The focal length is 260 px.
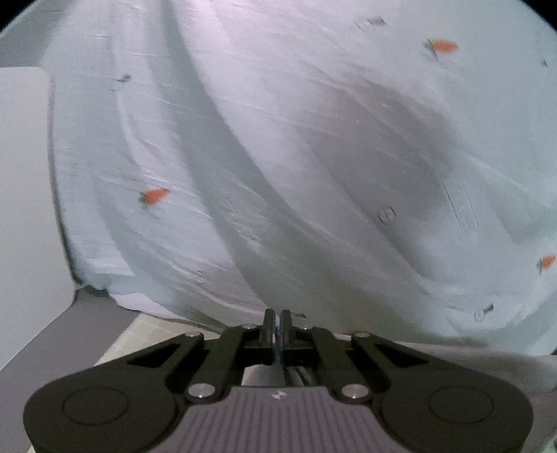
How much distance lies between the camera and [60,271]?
16.86 inches

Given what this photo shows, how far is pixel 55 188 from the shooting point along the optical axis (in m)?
0.390

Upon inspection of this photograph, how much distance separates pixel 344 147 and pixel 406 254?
0.578ft

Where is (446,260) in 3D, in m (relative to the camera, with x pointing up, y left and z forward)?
(-0.013, -0.265, 0.344)

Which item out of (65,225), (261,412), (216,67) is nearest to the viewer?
(261,412)

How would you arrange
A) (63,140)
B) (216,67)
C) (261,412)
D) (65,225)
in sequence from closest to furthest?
(261,412)
(216,67)
(63,140)
(65,225)

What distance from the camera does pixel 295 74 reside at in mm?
299

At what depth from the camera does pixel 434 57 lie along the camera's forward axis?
25.5 cm

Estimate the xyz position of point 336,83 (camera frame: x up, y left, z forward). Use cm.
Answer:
(22.7, -8.3, 29.5)

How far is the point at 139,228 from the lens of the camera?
449 mm

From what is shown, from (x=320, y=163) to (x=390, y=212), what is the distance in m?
0.117

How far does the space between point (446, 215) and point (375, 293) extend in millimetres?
162

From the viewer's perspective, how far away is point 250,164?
0.349 metres

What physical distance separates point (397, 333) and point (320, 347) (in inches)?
15.31

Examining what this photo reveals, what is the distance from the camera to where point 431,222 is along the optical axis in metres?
0.331

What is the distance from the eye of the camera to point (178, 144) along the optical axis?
0.380 meters

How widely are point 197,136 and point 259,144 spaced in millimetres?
106

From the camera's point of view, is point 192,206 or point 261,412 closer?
point 261,412

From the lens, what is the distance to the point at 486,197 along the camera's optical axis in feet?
1.001

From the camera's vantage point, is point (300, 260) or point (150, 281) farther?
point (150, 281)

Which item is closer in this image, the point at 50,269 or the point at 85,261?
the point at 50,269

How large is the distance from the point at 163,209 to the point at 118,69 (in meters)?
0.296

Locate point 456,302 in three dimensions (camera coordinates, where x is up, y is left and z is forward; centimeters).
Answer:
(-8.8, -31.1, 36.5)
